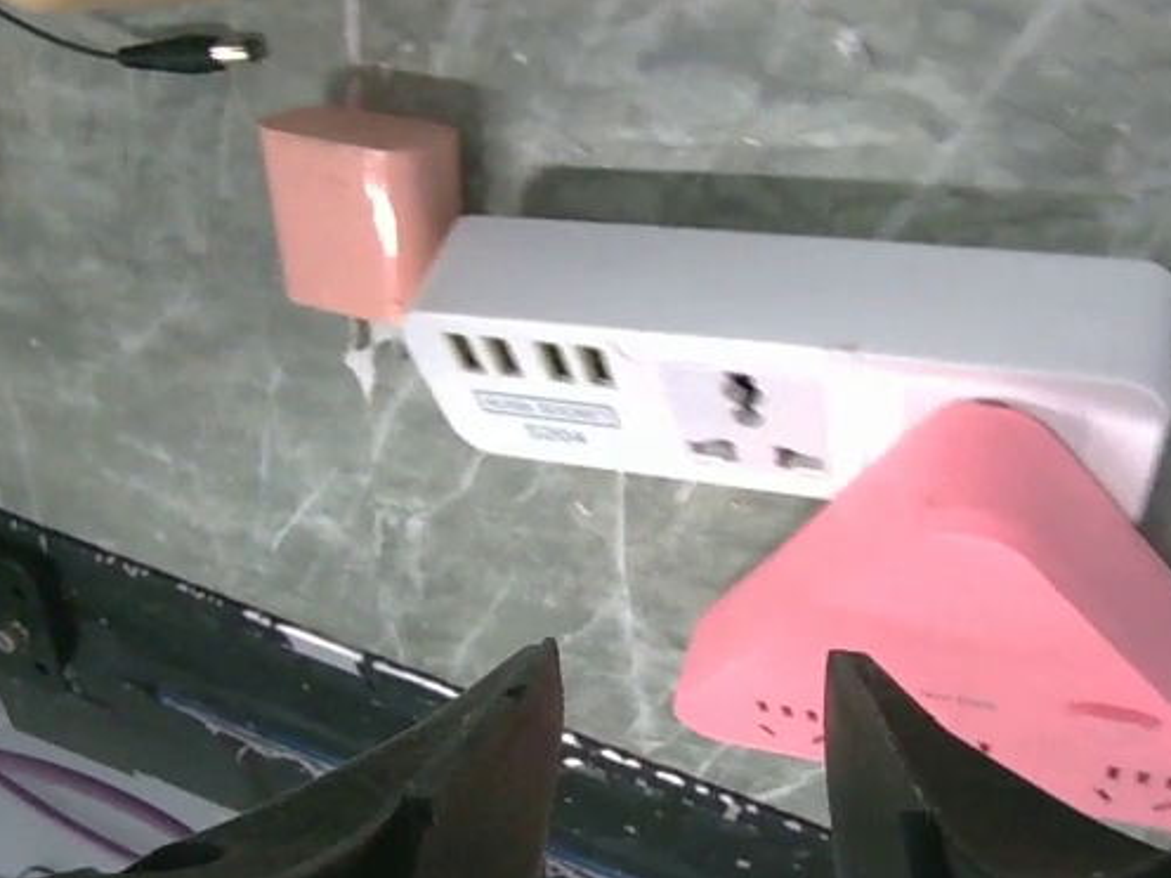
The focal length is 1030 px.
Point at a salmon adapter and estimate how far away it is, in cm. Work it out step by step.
Pixel: (352, 208)
Opposite edges: (362, 107), (362, 322)
Size in pixels = 322 − 107 = 215 px
True size ≈ 5.0 cm
Distance from the camera = focal length × true size / size in pixels = 1030 × 5.0 / 215 = 24.0 cm
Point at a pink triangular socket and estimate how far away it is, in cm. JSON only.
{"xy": [990, 603], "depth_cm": 19.3}
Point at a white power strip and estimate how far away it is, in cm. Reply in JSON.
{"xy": [777, 355], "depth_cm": 20.0}
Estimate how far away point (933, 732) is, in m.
0.105
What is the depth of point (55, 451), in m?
0.354
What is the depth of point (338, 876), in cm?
6.6
